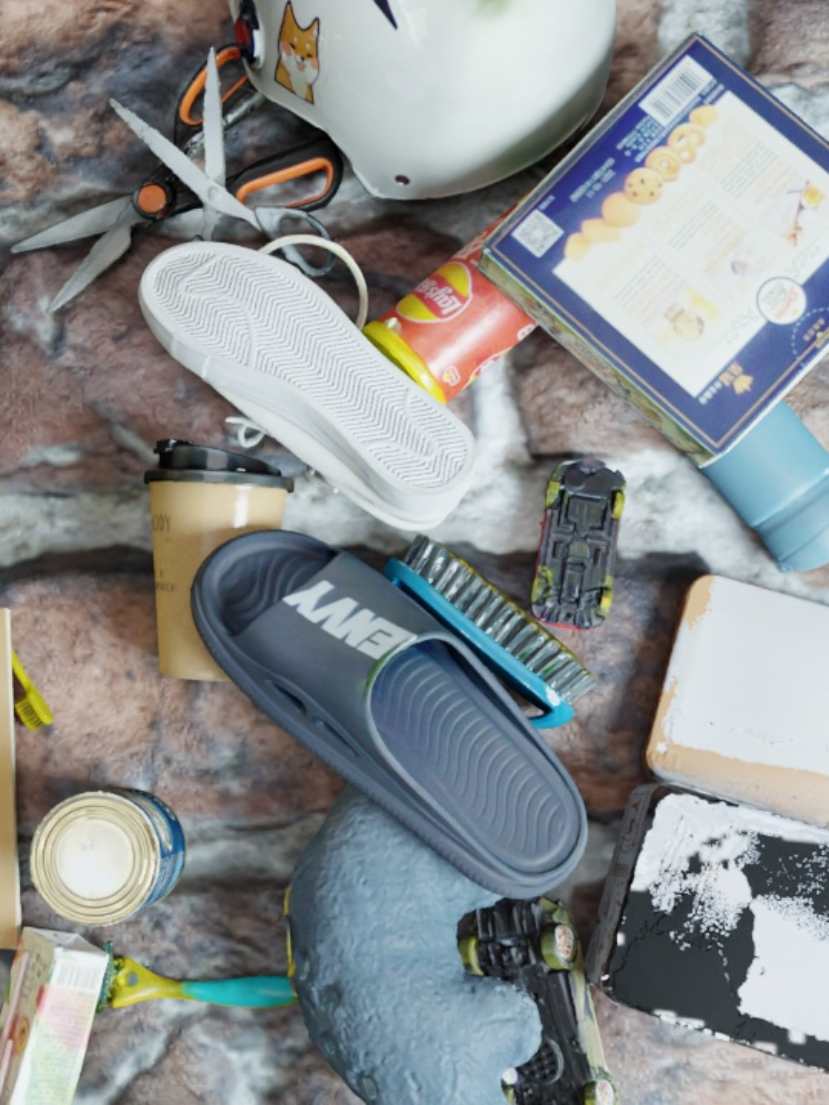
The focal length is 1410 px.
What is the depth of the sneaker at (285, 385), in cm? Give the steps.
Opposite edges: (159, 253), (462, 496)
Physical size parallel to the image plane ≈ 24.1 cm
Size in pixels = √((462 - 159)² + (496 - 253)²) = 388 px
Depth = focal length · physical size / size in pixels = 1410 · 24.1 / 388 = 87.6 cm
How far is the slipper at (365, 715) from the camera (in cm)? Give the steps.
Opposite edges: (208, 555), (578, 862)
Physical size parallel to the image plane ≈ 26.6 cm
Size in pixels = √((578 - 208)² + (862 - 555)²) = 481 px
Depth = focal length · physical size / size in pixels = 1410 · 26.6 / 481 = 78.0 cm
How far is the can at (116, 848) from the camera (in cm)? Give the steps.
Opposite edges: (29, 856), (184, 856)
Physical size parallel to the image plane ≈ 9.1 cm
Size in pixels = 184 - 29 = 155 px
Depth = focal length · physical size / size in pixels = 1410 · 9.1 / 155 = 82.8 cm
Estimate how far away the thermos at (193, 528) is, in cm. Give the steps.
Opposite edges: (226, 449), (177, 679)
Physical size parallel to the image plane ≈ 14.4 cm
Size in pixels = √((226 - 177)² + (679 - 449)²) = 235 px
Depth = focal length · physical size / size in pixels = 1410 · 14.4 / 235 = 86.4 cm
